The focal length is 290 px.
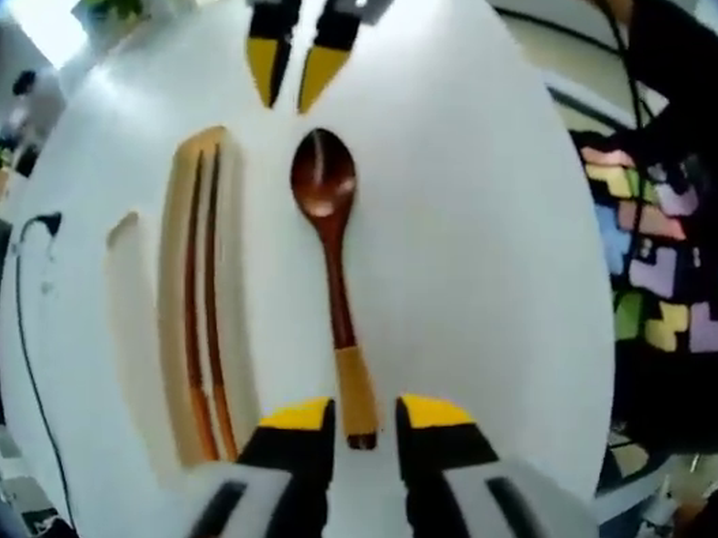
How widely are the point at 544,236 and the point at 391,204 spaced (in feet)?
0.31

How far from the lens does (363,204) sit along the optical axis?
161mm

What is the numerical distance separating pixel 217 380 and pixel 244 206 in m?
0.11

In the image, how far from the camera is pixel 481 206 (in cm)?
15.2

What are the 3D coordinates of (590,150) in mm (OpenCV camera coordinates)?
(221, -115, 188)

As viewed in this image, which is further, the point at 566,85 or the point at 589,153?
the point at 566,85

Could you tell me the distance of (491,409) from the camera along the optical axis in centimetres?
12.3

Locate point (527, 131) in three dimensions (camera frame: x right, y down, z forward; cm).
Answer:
(12.1, -10.0, 16.2)

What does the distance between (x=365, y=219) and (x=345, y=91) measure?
11.4 centimetres

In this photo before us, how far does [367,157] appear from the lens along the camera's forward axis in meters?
0.17

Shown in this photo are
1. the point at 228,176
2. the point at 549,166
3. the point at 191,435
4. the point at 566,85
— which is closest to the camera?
the point at 191,435

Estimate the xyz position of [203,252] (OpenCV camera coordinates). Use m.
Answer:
(-0.101, -0.011, 0.166)

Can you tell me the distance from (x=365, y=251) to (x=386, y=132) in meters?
0.08

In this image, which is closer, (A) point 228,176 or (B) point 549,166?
(B) point 549,166

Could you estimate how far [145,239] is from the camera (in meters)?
0.18

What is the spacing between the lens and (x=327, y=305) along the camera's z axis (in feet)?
0.49

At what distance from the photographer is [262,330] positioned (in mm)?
150

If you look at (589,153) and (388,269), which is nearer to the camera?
(388,269)

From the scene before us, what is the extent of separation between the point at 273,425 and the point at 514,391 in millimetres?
119

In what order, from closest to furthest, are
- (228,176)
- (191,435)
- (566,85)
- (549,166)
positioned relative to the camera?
(191,435), (549,166), (228,176), (566,85)

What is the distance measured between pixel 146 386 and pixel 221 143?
0.19 meters

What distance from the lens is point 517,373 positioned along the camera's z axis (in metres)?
0.13

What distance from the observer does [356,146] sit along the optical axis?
173 millimetres
